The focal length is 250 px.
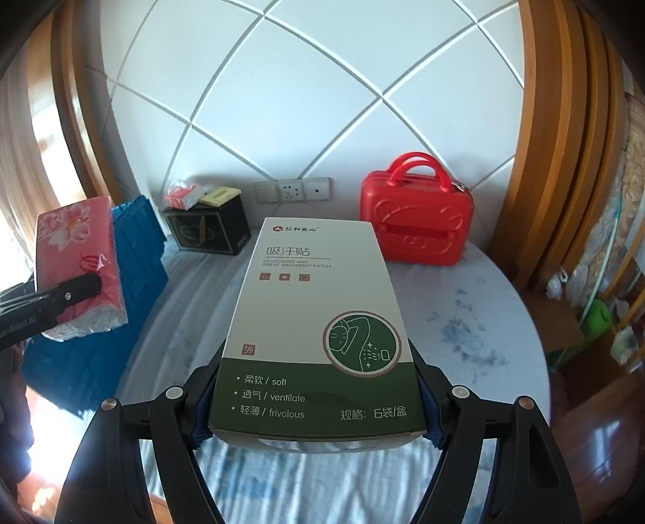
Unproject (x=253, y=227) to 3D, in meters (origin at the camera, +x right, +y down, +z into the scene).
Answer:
(-0.233, -0.182, 0.881)

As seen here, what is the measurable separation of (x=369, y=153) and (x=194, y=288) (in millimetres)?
652

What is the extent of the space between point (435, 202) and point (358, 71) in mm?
403

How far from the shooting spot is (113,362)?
0.43 meters

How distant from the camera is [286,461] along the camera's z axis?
350 mm

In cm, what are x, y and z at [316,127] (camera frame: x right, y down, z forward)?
(-0.2, -42.4, 61.6)

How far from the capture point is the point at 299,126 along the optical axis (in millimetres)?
618

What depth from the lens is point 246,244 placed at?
809 mm

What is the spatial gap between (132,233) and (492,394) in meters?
0.91

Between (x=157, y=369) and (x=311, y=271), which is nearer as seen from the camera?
(x=311, y=271)

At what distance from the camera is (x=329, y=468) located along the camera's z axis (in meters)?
0.34

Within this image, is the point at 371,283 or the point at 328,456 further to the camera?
the point at 328,456

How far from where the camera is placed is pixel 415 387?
0.264 feet

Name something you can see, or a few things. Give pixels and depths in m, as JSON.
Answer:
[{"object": "black box", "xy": [206, 229], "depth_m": 0.711}, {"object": "red mini suitcase", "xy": [416, 226], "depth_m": 0.566}]

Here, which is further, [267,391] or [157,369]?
[157,369]

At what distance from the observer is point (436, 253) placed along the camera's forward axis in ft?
1.97

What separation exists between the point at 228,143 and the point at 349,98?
1.282ft

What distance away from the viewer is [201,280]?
700mm
